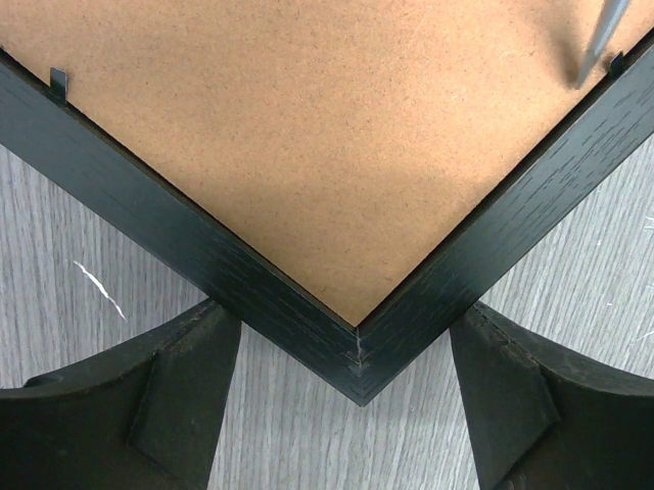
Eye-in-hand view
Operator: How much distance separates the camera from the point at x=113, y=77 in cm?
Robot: Roughly 11.2 centimetres.
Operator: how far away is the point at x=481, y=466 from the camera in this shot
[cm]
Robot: Roughly 11.0 centimetres.
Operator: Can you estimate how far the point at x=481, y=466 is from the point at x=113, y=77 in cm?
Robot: Roughly 13.5 centimetres.
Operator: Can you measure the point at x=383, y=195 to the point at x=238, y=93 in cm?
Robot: Roughly 4.6 centimetres.
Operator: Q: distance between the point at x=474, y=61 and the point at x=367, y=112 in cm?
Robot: Roughly 2.9 centimetres.
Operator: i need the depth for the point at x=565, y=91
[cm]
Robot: Roughly 10.9 centimetres.
